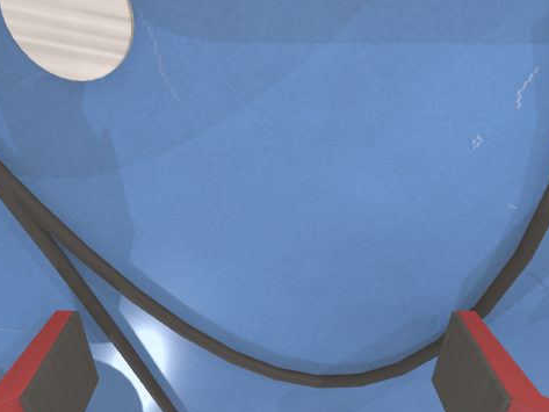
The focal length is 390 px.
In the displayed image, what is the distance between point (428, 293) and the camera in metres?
0.094

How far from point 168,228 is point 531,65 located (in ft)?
0.240

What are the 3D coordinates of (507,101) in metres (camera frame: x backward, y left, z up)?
(-0.072, -0.041, 0.018)

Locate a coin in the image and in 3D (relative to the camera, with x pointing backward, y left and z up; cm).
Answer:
[66,9], at (-6.1, 3.2, 3.0)

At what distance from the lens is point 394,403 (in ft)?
0.380

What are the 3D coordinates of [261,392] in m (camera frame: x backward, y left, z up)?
(-0.113, 0.004, -0.054)

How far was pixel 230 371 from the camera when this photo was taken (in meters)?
0.108

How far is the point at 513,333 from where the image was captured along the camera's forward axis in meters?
0.102

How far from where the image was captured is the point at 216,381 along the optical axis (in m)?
0.110

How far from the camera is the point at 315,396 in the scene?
0.114 meters

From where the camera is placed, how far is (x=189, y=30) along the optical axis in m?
0.065

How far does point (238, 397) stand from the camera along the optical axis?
0.114 meters
